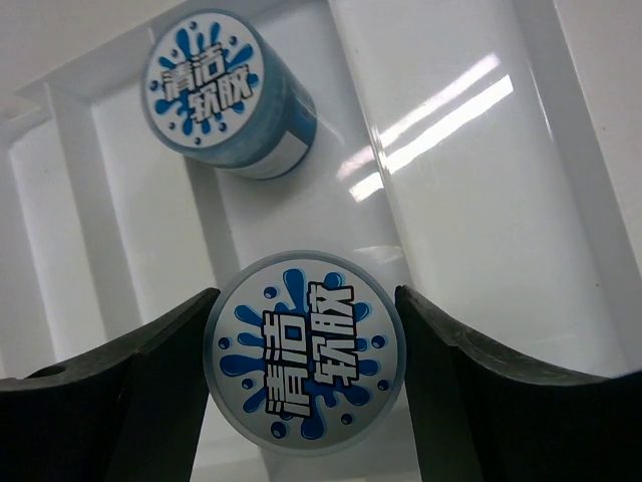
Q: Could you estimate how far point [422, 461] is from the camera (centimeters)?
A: Maybe 10.9 centimeters.
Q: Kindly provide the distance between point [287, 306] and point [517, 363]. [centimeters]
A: Looks like 6.1 centimeters.
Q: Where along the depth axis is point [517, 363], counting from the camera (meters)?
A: Somewhere near 0.077 meters.
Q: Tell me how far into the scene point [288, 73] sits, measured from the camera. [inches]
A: Around 7.4 inches.
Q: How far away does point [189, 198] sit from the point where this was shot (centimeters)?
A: 25.4 centimeters from the camera.
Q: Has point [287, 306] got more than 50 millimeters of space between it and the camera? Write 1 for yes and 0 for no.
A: 1
